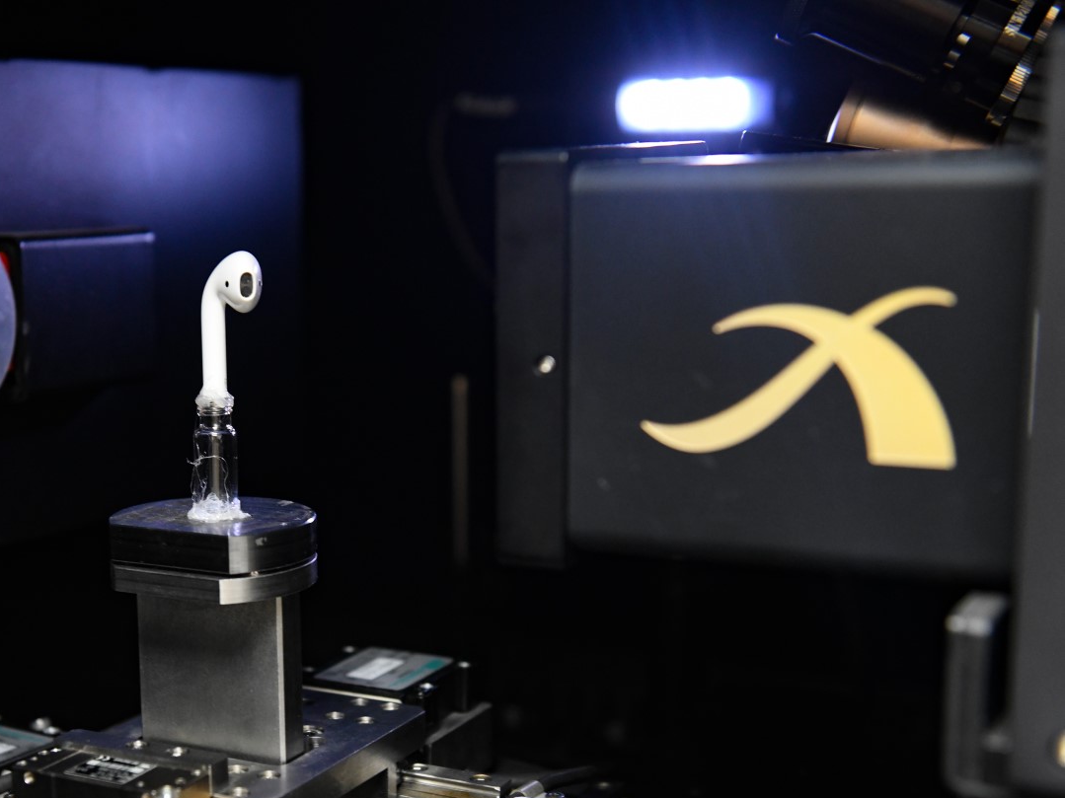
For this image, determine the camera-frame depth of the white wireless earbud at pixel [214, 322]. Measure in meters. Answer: 0.615
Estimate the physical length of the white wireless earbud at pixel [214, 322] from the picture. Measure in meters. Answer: 0.038
